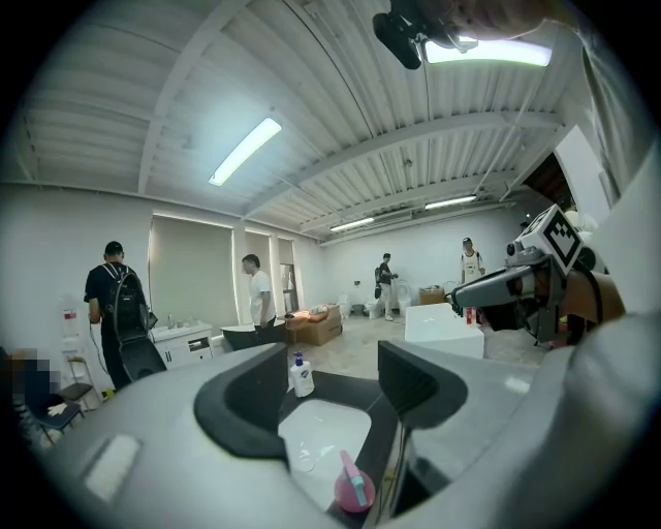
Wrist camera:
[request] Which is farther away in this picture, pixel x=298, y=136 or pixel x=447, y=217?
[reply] pixel x=447, y=217
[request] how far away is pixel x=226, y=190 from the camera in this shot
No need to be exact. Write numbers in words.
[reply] two hundred sixteen centimetres
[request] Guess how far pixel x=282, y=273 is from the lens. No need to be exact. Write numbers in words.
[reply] four hundred fourteen centimetres
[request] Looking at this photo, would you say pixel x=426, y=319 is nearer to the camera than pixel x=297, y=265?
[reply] yes
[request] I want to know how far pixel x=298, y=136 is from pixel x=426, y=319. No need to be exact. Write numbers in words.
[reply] two hundred sixty-nine centimetres
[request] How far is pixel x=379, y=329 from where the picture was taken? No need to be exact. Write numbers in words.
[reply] three hundred twenty-six centimetres
